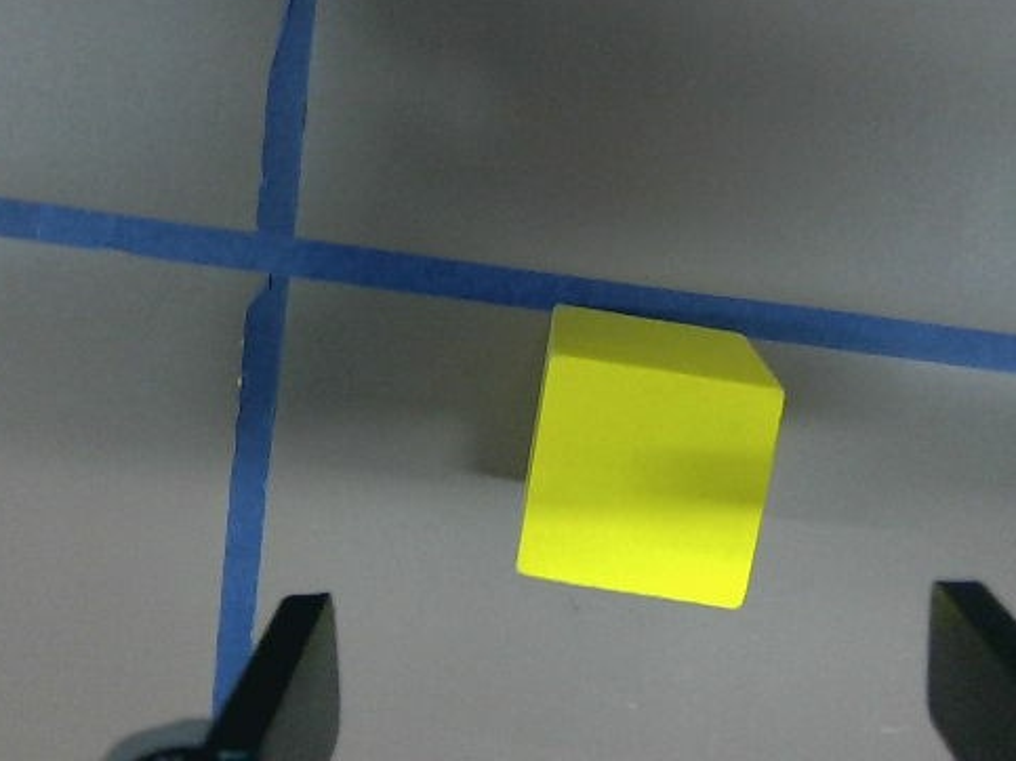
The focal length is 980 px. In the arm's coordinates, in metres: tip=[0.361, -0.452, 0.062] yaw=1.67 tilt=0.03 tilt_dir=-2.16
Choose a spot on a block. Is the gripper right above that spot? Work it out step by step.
Block: at (659, 413)
Spot straight below the gripper: (618, 536)
Gap right in the picture ≈ 0.007 m
Gap up in the picture ≈ 0.024 m
Picture right, in the arm's axes = (cos(yaw), sin(yaw)) = (cos(1.67), sin(1.67)) = (-0.099, 0.995)
Picture up, in the arm's axes = (-sin(yaw), cos(yaw)) = (-0.995, -0.099)
Move = gap right × picture right + gap up × picture up = 0.007 × (-0.099, 0.995) + 0.024 × (-0.995, -0.099) = (-0.025, 0.005) m
Goal = tip + move = (0.361, -0.452) + (-0.025, 0.005) = (0.336, -0.447) m
Distance to move = √((-0.025)² + 0.005²) = 0.025 m
Lined up (within 0.02 m)? 0.025 ≥ 0.02, so no
